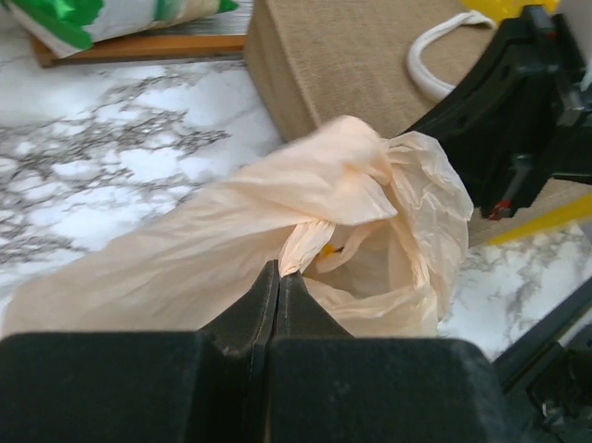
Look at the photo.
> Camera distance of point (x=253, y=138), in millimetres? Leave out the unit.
445
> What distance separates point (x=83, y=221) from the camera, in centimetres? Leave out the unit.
32.8
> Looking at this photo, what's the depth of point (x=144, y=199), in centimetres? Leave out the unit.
35.9
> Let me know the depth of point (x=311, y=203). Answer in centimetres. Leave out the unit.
14.7
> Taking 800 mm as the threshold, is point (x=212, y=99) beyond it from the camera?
no
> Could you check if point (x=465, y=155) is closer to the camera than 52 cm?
yes
